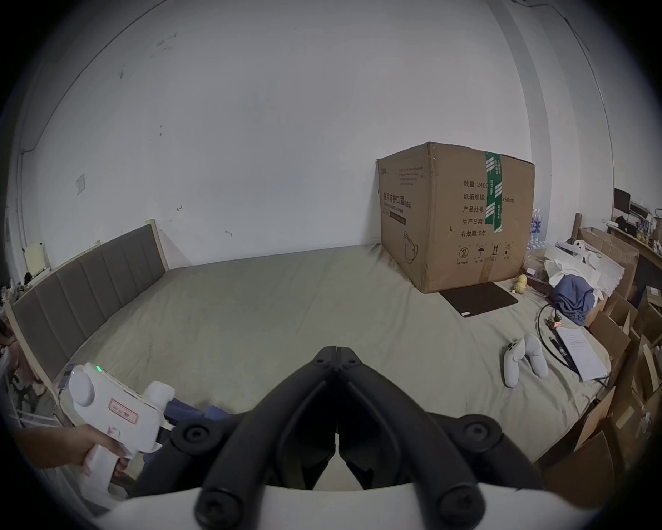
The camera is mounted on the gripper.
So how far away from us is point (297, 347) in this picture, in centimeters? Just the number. 48.0
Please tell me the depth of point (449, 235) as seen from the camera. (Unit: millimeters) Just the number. 574
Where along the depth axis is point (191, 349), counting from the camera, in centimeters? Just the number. 47.0
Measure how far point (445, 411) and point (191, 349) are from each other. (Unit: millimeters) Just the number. 647
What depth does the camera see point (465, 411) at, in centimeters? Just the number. 25.7
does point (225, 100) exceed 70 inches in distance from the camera No.
